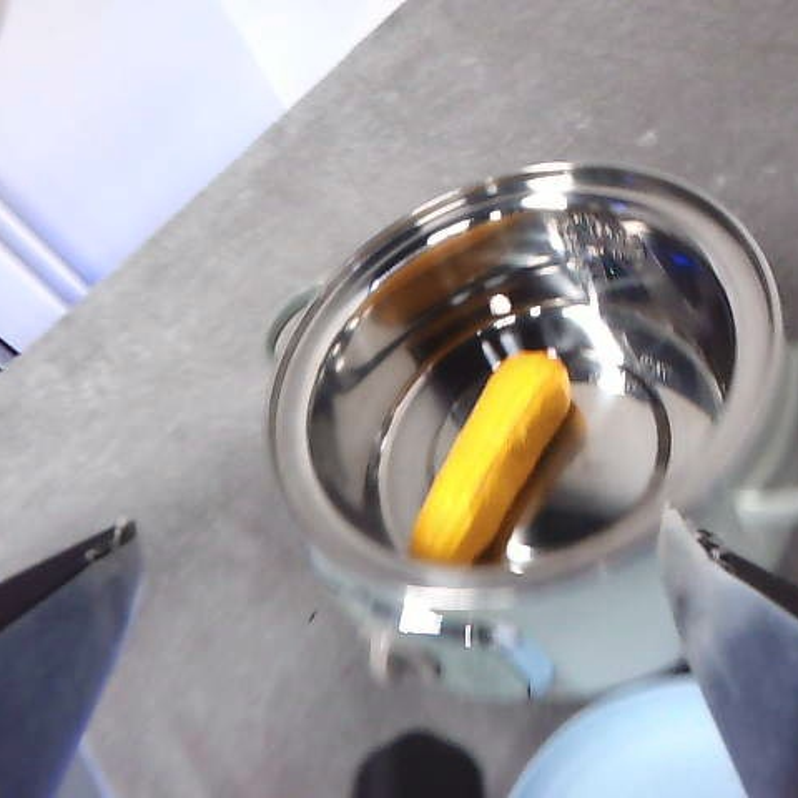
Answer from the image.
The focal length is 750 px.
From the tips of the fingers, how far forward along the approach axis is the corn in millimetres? 217
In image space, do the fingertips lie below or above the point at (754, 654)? above
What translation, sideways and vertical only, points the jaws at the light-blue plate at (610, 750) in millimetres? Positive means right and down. [+93, +201]
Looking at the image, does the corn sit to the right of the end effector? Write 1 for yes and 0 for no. 1
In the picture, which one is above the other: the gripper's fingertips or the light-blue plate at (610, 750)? the gripper's fingertips
